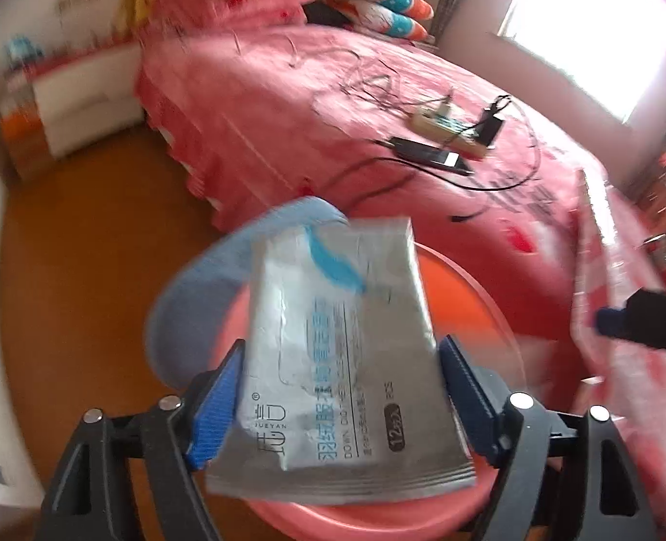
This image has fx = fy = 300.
the surface at (339, 392)-the surface at (577, 276) closer to camera = The surface at (339, 392).
the bed at (302, 108) range from camera = 45 centimetres.
Euclidean distance the pink bin at (472, 306) to the silver wipes packet at (345, 374) = 16 centimetres.
the pink bin at (472, 306) distance from viewpoint = 22 centimetres.
the silver wipes packet at (345, 374) observed depth = 10 centimetres.
viewer distance to the surface at (382, 278) = 13 centimetres.
